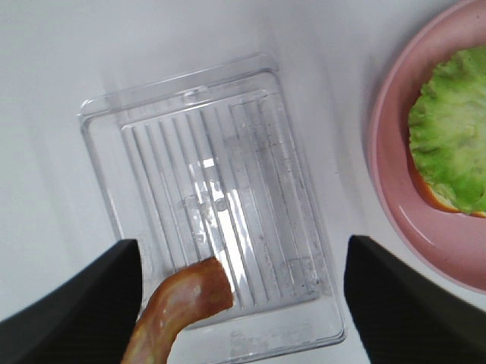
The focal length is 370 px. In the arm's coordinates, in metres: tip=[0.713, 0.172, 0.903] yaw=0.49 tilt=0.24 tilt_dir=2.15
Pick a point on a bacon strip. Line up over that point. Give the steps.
Bacon strip: at (193, 295)
Going straight down, the gripper lands at: (242, 179)
Offset right in the picture ~ -0.036 m
Offset up in the picture ~ -0.092 m
Picture right, in the arm's axes = (cos(yaw), sin(yaw)) = (cos(0.49), sin(0.49)) = (0.882, 0.471)
Picture up, in the arm's axes = (-sin(yaw), cos(yaw)) = (-0.471, 0.882)
Move = offset right * picture right + offset up * picture up = -0.036 * (0.882, 0.471) + (-0.092) * (-0.471, 0.882) = (0.012, -0.098) m
Target = tip + move = (0.713, 0.172) + (0.012, -0.098) = (0.725, 0.074) m
Distance to move = sqrt(0.012**2 + (-0.098)**2) = 0.099 m
Already lined up (within 0.02 m)? 0.099 >= 0.02, so no
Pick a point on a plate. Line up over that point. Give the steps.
Plate: at (448, 239)
Going straight down, the gripper lands at: (242, 179)
Offset right in the picture ~ 0.156 m
Offset up in the picture ~ -0.040 m
Picture right, in the arm's axes = (cos(yaw), sin(yaw)) = (cos(0.49), sin(0.49)) = (0.882, 0.471)
Picture up, in the arm's axes = (-sin(yaw), cos(yaw)) = (-0.471, 0.882)
Move = offset right * picture right + offset up * picture up = 0.156 * (0.882, 0.471) + (-0.040) * (-0.471, 0.882) = (0.156, 0.038) m
Target = tip + move = (0.713, 0.172) + (0.156, 0.038) = (0.869, 0.210) m
Distance to move = sqrt(0.156**2 + 0.038**2) = 0.161 m
Already lined up (within 0.02 m)? 0.161 >= 0.02, so no
